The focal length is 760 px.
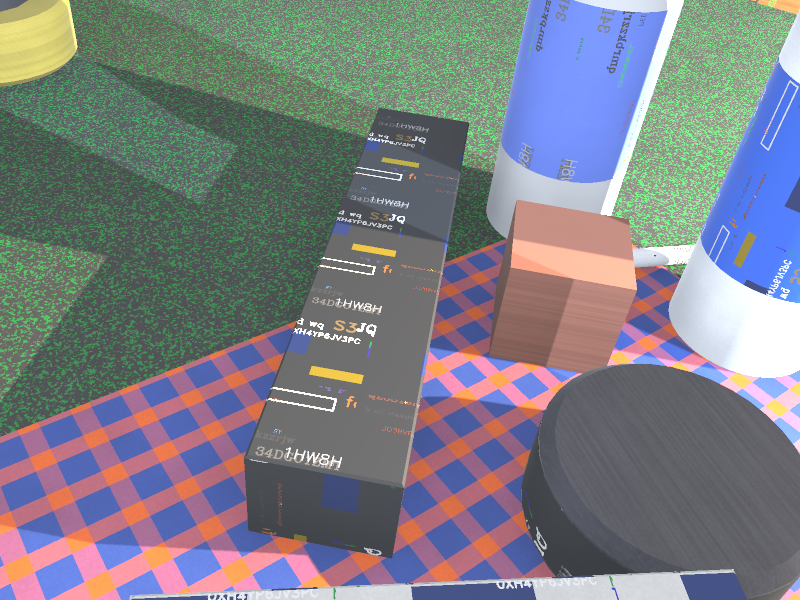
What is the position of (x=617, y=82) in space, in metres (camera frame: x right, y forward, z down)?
(0.087, 0.302, -0.087)

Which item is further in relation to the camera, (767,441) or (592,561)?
(767,441)

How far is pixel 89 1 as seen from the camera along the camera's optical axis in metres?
0.532

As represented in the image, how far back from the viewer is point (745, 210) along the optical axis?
10.91 inches

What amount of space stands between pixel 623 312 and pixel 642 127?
0.232m

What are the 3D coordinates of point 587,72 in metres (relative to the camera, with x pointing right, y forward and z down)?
(0.074, 0.299, -0.090)

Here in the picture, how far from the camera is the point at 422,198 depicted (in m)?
0.314

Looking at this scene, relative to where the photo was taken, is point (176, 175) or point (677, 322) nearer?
point (677, 322)

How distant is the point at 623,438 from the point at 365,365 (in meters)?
0.082

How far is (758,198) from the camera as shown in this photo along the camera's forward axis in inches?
10.66

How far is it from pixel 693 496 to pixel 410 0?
19.01 inches

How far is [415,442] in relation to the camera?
26.6 centimetres

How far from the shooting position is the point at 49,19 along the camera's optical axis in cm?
42.8

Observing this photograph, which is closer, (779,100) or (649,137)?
(779,100)

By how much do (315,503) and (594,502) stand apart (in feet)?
0.259

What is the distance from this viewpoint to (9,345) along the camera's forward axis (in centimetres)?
28.3

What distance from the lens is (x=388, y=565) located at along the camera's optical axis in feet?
0.754
